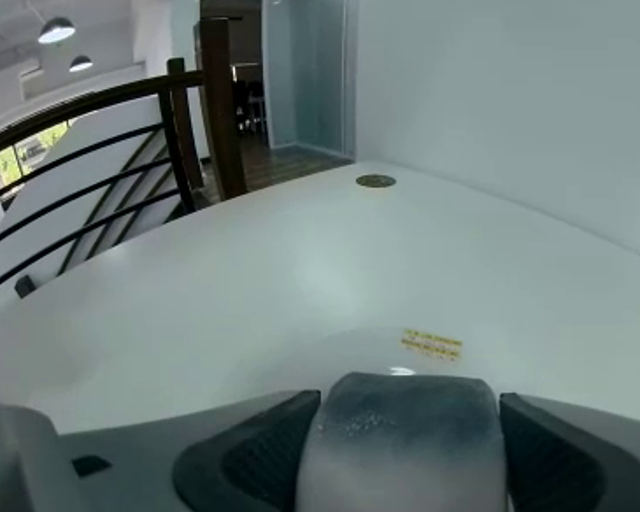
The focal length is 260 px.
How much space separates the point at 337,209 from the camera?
351 mm

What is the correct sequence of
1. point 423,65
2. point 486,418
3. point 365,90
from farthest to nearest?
point 365,90
point 423,65
point 486,418

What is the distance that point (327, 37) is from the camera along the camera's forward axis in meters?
3.16

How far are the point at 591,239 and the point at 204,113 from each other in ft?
5.84

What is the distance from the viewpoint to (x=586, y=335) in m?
0.14

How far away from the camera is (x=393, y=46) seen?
384 millimetres

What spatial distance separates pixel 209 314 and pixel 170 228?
0.644 ft

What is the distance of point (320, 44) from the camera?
332.6cm

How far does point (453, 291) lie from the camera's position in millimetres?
204

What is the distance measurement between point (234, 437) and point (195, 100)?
4384 millimetres

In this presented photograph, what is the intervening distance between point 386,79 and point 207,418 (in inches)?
20.89

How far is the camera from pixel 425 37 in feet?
1.08

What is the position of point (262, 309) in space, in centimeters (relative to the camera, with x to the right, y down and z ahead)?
(-4.7, 4.2, 21.9)

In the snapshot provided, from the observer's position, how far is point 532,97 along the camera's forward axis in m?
0.24

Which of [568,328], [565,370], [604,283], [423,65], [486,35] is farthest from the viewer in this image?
[423,65]

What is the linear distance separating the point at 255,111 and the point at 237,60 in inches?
37.09

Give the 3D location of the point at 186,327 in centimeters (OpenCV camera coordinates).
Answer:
(-10.9, 5.5, 21.4)

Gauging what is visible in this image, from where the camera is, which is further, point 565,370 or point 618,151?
point 618,151

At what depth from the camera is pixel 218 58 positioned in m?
1.27

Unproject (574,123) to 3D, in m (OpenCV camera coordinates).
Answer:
(0.296, -0.175, 0.207)

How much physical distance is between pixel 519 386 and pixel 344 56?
4002 millimetres

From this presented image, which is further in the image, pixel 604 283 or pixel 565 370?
pixel 604 283

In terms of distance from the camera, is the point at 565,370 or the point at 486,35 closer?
the point at 565,370
